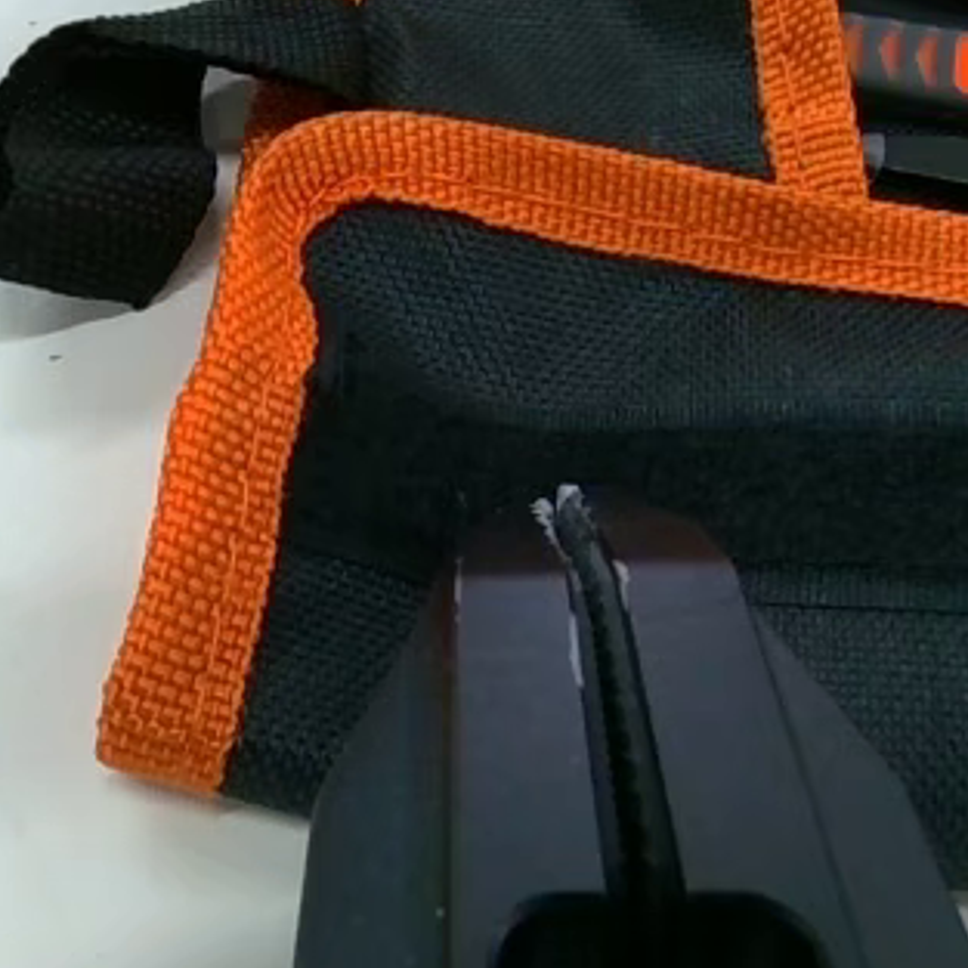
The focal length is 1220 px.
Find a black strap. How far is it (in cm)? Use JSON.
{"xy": [88, 165], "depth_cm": 11.6}
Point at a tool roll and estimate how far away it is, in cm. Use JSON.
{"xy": [864, 140], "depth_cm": 13.4}
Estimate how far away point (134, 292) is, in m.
0.122
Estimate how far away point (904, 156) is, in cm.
13.3
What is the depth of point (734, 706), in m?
0.068
